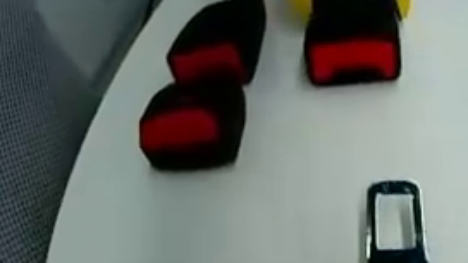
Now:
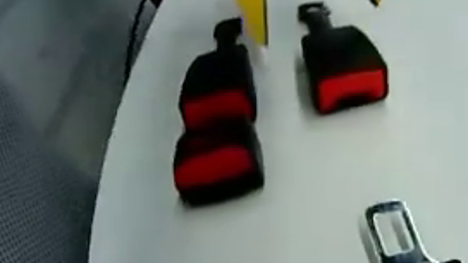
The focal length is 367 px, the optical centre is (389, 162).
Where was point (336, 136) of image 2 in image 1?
[331, 112]
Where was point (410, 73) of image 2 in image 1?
[441, 50]
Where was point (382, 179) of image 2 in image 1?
[375, 165]
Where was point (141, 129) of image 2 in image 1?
[143, 78]
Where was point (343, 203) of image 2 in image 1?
[322, 189]
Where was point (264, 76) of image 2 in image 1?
[277, 34]
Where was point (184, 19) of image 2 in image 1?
out of view
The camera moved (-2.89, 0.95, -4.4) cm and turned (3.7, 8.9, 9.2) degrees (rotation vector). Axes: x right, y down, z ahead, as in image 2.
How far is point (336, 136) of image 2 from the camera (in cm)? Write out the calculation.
Same point in image 1: (331, 112)
Lens distortion: small
With the camera's turn undone = (331, 112) rotated by (-3.7, -8.9, -9.2) degrees = (266, 149)
Shift in x = 266 − 336 = -70 px
Pixels from centre = 266 − 389 = -123 px
Depth = (focal length × move right − pixels from centre × move ahead) / shift = (367 × (-2.89) − (-123) × (-4.4)) / (-70) = (-1060.63 − 541.2) / (-70) = -1601.83 / (-70) = 22.9 cm
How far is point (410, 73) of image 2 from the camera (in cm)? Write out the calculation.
Same point in image 1: (441, 50)
Lens distortion: too large to triangulate
Depth by eye ≈ 27.7 cm
